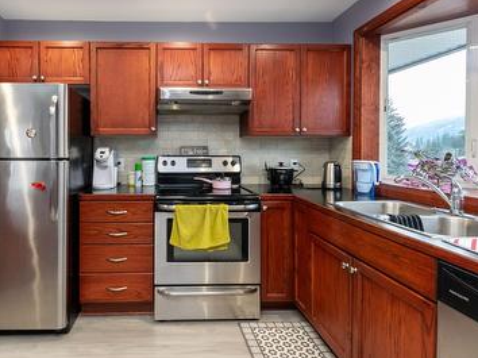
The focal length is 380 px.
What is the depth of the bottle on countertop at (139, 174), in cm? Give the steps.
Edges: (138, 161), (138, 187)
True size ≈ 22.3 cm
Apparent size = 187 - 161 = 26 px
Distance from the camera = focal length * true size / apparent size = 380 * 22.3 / 26 = 325.9 cm
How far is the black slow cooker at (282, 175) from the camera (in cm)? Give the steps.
Edges: (265, 170), (305, 168)
True size ≈ 32.8 cm
Apparent size = sqrt((305 - 265)^2 + (170 - 168)^2) = 40 px
Distance from the camera = focal length * true size / apparent size = 380 * 32.8 / 40 = 311.6 cm
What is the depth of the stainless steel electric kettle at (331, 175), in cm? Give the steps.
Edges: (331, 160), (331, 190)
True size ≈ 23.9 cm
Apparent size = 190 - 160 = 30 px
Distance from the camera = focal length * true size / apparent size = 380 * 23.9 / 30 = 302.7 cm
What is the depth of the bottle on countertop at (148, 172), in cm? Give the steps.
Edges: (148, 155), (148, 186)
True size ≈ 25.5 cm
Apparent size = 186 - 155 = 31 px
Distance from the camera = focal length * true size / apparent size = 380 * 25.5 / 31 = 312.6 cm
